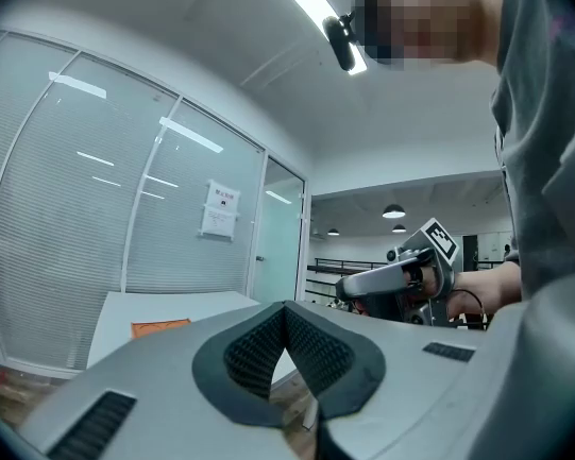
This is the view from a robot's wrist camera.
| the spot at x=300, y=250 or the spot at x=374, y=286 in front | The spot at x=374, y=286. |
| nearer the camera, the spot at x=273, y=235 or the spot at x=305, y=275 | The spot at x=273, y=235. |
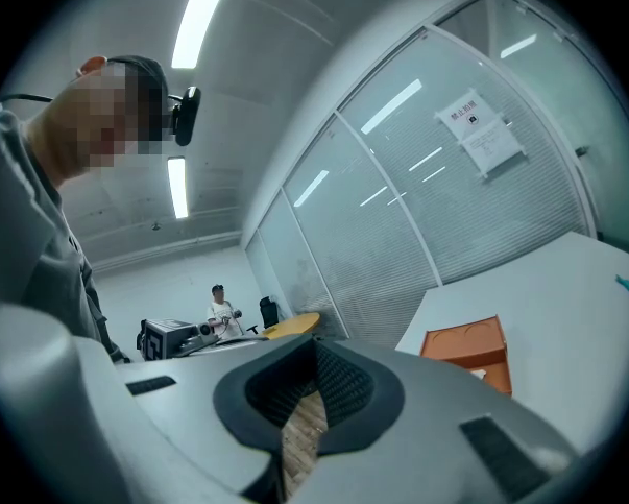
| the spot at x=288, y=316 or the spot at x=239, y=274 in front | The spot at x=288, y=316. |
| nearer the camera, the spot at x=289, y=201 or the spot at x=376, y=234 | The spot at x=376, y=234. |
